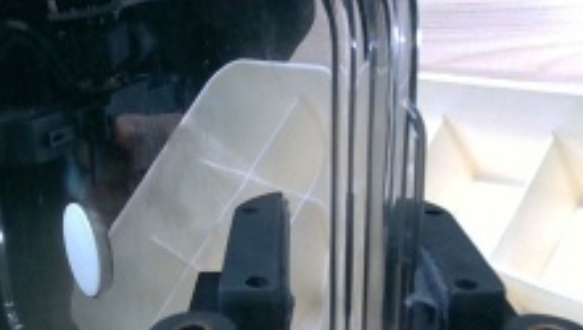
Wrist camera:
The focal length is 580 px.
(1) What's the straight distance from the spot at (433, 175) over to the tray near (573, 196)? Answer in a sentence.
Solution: A string stretched from the spot at (433, 175) to the tray near (573, 196) would measure 6.4 cm.
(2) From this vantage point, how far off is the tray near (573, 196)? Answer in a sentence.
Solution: The tray near (573, 196) sits 25.8 cm from the camera.
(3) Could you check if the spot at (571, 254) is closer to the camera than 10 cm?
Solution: no
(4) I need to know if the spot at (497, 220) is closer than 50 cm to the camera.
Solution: yes
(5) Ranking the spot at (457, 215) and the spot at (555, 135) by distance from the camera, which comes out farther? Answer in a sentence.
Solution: In this photo, of the spot at (457, 215) and the spot at (555, 135), the more distant one is the spot at (457, 215).
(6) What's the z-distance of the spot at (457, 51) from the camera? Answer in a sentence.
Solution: The depth of the spot at (457, 51) is 37.7 cm.
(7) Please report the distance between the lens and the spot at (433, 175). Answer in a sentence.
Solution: The spot at (433, 175) has a depth from the camera of 28.8 cm.
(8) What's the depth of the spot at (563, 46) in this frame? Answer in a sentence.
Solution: From where the picture was taken, the spot at (563, 46) is about 32.6 cm away.
